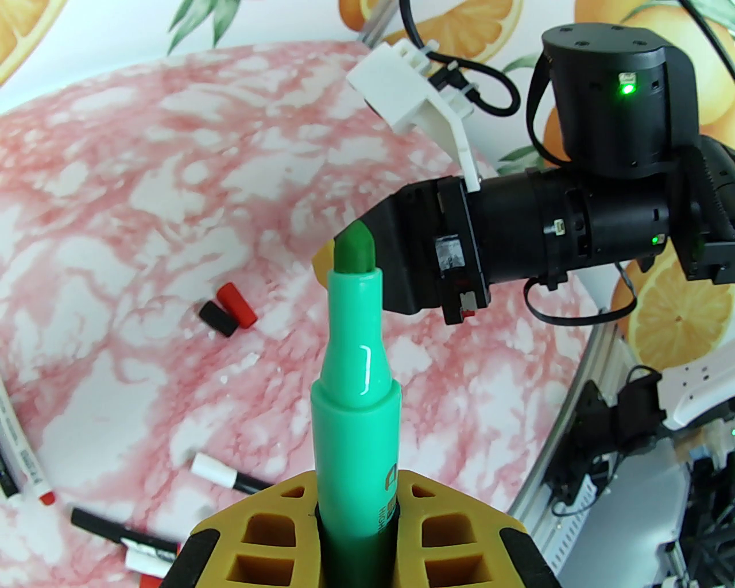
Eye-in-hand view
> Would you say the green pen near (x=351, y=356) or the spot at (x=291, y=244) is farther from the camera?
the spot at (x=291, y=244)
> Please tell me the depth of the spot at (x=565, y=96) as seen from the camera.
125 mm
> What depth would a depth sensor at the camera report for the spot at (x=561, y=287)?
567 mm
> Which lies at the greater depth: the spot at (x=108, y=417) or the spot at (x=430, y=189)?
the spot at (x=108, y=417)
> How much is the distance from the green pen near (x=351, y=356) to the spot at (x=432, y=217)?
139 mm
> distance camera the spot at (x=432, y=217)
179 mm
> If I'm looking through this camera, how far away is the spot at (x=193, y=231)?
320 mm
